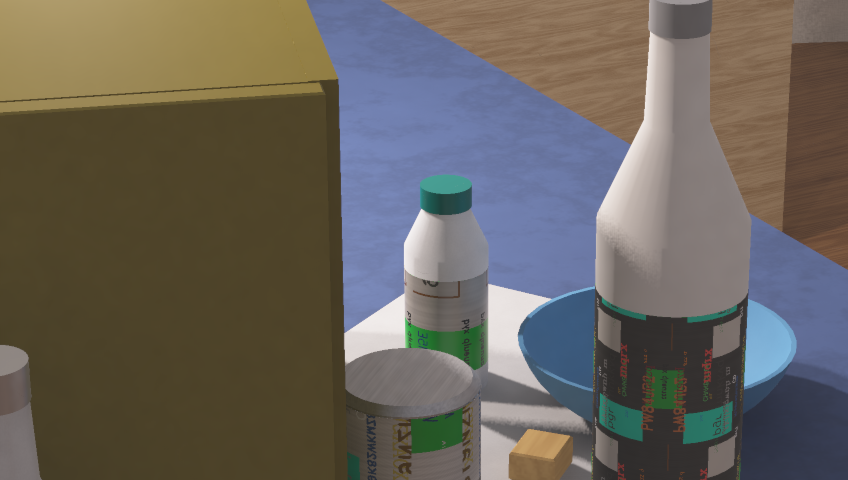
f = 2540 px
Give the depth of the block @ (540,456) relative to the camera. (in metres) Digits only.
=> 1.38
Is the bottle @ (447,275) or is the spot at pixel (405,408) the farther one from the camera?
=> bottle @ (447,275)
How much more distant than the spot at pixel (524,325) is the spot at pixel (462,108) (metres)? Digits only.
=> 0.47
The spot at pixel (164,361) is less than 0.6 metres from camera, true?
=> No.
For the spot at pixel (263,115) and the spot at pixel (381,415), whose distance to the camera is larger?
=> spot at pixel (381,415)
